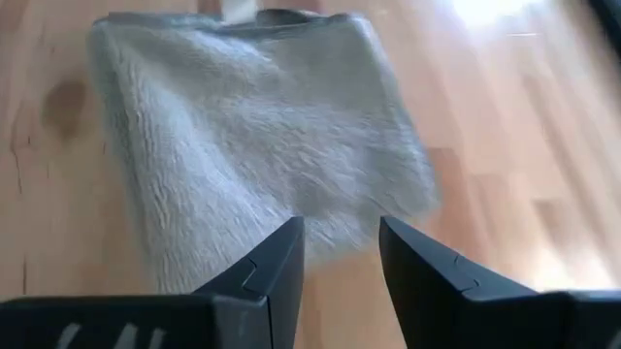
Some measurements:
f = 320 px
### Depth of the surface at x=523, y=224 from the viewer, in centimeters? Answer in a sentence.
The depth of the surface at x=523, y=224 is 21.4 centimeters.

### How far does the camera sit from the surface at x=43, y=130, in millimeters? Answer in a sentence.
Looking through the camera, the surface at x=43, y=130 is about 151 millimeters away.

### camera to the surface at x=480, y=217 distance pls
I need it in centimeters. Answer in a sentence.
The distance between the lens and the surface at x=480, y=217 is 20.6 centimeters.

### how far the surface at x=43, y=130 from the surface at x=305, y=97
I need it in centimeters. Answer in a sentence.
In the real scene, the surface at x=43, y=130 and the surface at x=305, y=97 are separated by 13.9 centimeters, point to point.

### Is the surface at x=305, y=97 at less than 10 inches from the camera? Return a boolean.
true

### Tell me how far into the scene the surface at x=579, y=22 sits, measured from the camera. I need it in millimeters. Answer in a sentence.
From the lens, the surface at x=579, y=22 is about 339 millimeters away.

